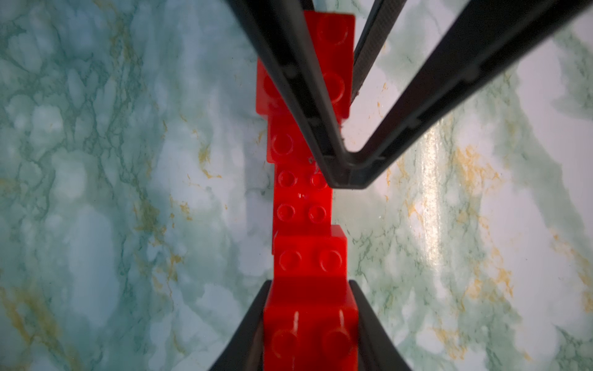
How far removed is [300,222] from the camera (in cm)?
8.8

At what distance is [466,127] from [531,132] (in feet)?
0.152

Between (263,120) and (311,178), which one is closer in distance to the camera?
(311,178)

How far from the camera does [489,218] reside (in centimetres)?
14.9

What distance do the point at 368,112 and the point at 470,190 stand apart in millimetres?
90

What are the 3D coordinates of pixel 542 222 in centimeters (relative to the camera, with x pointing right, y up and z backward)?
(17.1, -3.4, -15.0)

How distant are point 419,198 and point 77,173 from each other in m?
0.243

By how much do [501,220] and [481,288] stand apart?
0.049m

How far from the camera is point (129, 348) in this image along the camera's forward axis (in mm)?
156

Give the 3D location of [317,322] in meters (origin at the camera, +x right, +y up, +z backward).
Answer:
(0.003, -0.045, -0.067)

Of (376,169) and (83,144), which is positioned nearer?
(376,169)

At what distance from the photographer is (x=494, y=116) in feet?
0.473

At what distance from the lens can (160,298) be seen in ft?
0.502

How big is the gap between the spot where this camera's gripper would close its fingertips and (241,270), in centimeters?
7.5

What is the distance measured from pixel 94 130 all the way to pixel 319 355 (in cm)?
18.9

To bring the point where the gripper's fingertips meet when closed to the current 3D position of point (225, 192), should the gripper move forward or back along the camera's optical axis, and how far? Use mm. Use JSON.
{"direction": "forward", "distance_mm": 52}

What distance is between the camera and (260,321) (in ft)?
0.236

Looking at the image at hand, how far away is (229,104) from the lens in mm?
142

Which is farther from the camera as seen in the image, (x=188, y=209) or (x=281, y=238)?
(x=188, y=209)

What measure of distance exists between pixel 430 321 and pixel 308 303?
140 mm

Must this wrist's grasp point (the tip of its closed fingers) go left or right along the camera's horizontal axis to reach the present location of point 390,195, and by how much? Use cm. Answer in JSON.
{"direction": "right", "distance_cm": 6.0}

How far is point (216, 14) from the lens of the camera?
0.138 m

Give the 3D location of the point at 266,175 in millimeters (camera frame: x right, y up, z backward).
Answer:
(-28, -1, -146)

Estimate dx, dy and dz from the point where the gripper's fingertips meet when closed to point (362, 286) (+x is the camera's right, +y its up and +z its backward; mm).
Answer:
(41, -27, -57)

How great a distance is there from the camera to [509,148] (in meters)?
0.146
